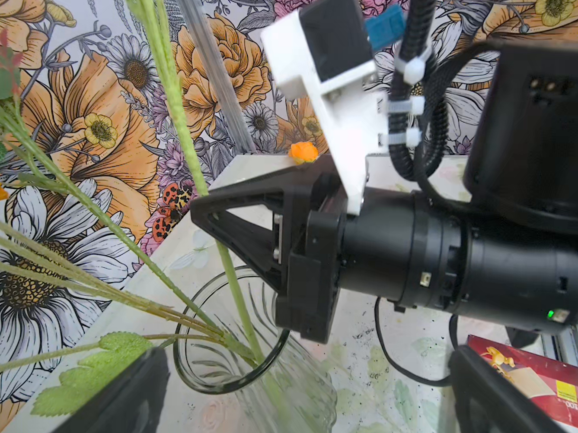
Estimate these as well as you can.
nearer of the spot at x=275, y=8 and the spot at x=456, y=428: the spot at x=456, y=428
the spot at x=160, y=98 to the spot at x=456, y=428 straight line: 763 mm
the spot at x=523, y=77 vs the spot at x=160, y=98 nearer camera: the spot at x=523, y=77
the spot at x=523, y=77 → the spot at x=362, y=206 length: 80 mm
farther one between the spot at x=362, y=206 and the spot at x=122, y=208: the spot at x=122, y=208
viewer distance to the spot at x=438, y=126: 144 mm
